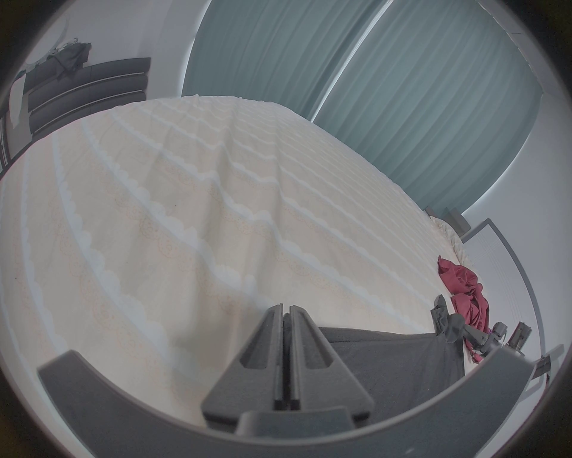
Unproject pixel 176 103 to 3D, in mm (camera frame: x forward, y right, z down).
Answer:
(314, -316, -367)

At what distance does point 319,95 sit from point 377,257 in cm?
139.4

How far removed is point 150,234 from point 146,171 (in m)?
0.10

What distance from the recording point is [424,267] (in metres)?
0.35

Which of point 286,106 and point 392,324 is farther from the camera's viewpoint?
point 286,106

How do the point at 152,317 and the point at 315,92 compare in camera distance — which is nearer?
the point at 152,317

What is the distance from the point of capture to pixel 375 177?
710mm

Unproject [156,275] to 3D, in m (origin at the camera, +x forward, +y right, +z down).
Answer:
(0.101, -0.104, 0.038)

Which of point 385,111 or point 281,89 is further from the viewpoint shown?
point 281,89

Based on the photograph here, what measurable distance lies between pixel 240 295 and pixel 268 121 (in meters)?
0.59

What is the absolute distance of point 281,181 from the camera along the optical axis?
264mm

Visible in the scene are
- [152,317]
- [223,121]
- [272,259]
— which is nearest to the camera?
[152,317]

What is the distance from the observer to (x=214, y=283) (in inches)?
4.74

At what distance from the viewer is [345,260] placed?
0.21 metres

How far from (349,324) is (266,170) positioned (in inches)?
10.24

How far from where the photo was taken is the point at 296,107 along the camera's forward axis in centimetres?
114.1

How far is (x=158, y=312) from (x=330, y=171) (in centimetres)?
45.5

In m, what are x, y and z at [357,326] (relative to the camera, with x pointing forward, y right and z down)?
(0.153, 0.085, 0.113)

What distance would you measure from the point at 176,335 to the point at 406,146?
1.66 metres

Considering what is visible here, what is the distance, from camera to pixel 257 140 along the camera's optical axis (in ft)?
1.09

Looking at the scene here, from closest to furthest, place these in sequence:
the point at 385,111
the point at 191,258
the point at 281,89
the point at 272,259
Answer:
the point at 191,258 < the point at 272,259 < the point at 385,111 < the point at 281,89

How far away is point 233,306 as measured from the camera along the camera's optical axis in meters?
0.12

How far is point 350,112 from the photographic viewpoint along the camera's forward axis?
1030 mm
